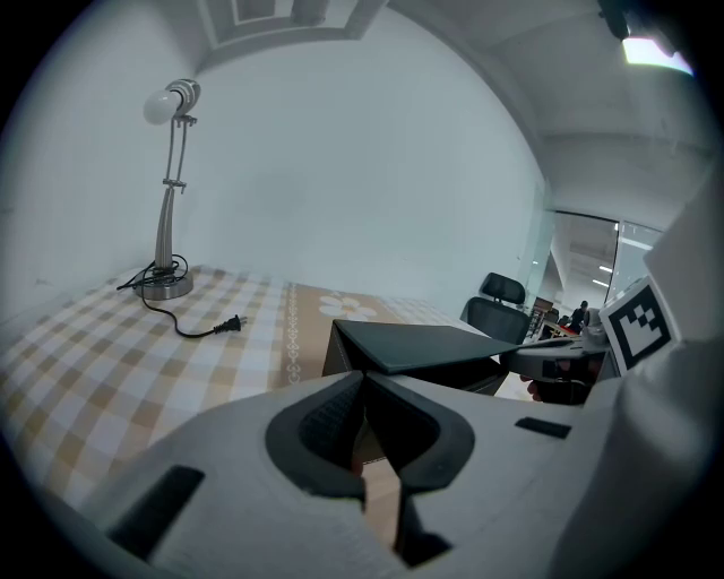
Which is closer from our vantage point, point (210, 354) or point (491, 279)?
point (210, 354)

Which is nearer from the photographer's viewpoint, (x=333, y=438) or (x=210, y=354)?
(x=333, y=438)

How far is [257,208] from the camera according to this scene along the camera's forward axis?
46.2 cm

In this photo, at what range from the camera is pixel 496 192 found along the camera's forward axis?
87.1cm

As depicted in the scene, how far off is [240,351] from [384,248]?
595 millimetres

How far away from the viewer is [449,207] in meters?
0.75

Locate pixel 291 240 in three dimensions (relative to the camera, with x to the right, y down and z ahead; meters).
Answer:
(-0.238, -0.159, 0.536)

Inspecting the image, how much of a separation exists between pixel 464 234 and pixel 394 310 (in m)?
0.65

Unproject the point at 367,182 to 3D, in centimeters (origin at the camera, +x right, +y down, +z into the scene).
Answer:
(1.8, -38.7, 56.8)

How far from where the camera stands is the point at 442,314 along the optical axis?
0.68m

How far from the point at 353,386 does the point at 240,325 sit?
26.4 centimetres

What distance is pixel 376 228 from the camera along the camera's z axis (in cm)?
63.9

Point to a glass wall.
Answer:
(583, 266)

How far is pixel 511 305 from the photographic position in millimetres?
1108

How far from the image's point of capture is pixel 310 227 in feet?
1.80

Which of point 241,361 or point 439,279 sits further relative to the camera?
point 439,279

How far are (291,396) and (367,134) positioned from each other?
0.76 m

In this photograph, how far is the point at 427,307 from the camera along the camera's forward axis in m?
0.75
